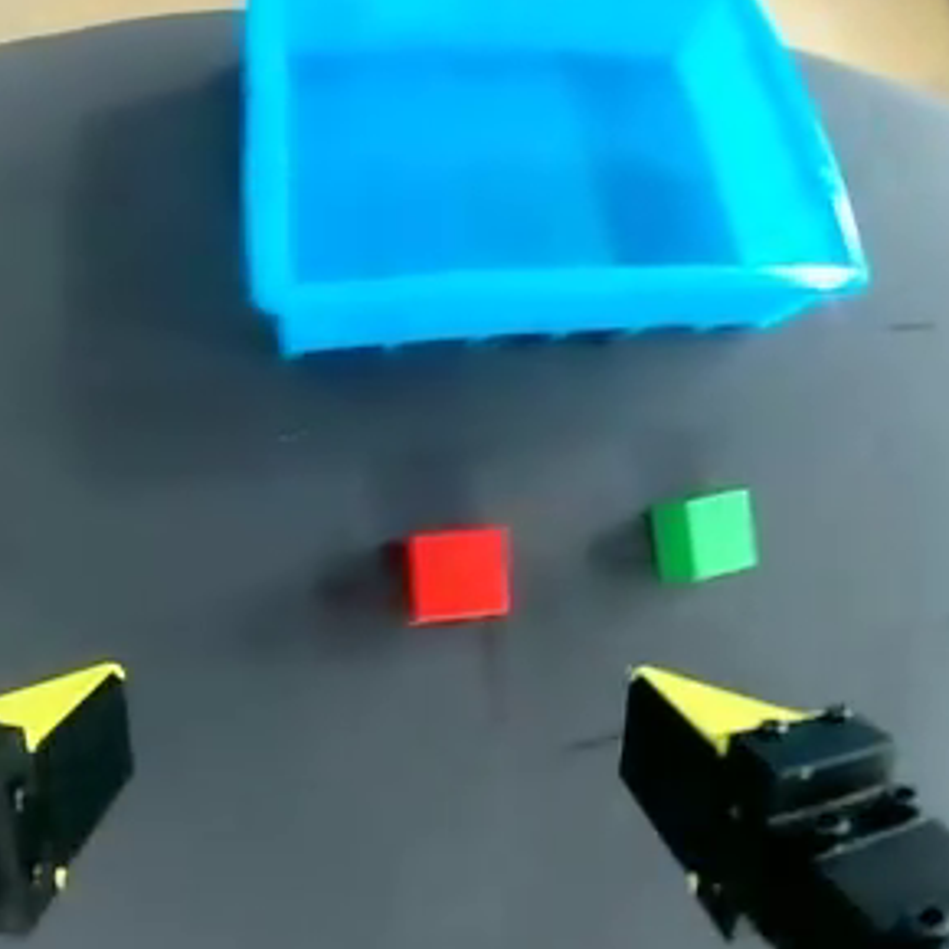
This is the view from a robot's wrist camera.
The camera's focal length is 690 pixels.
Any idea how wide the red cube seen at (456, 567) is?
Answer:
Approximately 3 cm
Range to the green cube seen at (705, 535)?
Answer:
Approximately 23 cm
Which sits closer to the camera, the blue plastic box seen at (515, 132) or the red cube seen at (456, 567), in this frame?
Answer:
The red cube
